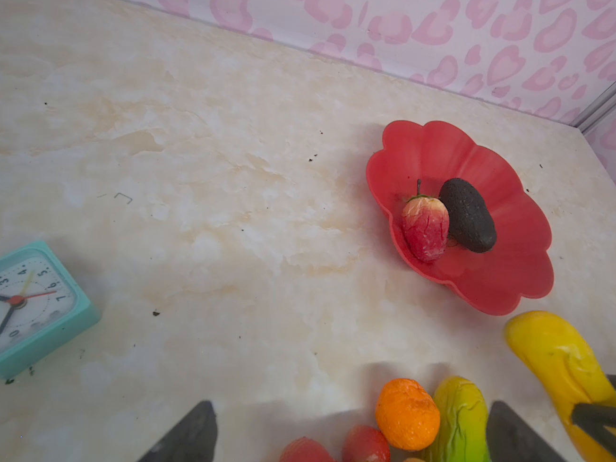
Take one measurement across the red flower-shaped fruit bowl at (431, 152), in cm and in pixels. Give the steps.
True size ≈ 24.2 cm
Opposite edges: (371, 157), (553, 276)
Size in pixels = √((553 − 371)² + (276 − 157)²) = 217 px
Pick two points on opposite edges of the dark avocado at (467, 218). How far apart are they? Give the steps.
True size ≈ 8.8 cm
Opposite edges: (454, 178), (479, 252)
Size in pixels = √((479 − 454)² + (252 − 178)²) = 78 px
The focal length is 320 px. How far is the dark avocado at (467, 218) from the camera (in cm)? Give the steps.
Distance = focal length × true size / size in pixels = 320 × 8.8 / 78 = 36.1 cm
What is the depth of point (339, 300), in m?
0.311
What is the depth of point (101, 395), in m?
0.215
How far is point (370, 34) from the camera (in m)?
0.526
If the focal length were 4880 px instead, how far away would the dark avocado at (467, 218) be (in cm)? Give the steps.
Distance = focal length × true size / size in pixels = 4880 × 8.8 / 78 = 550.6 cm
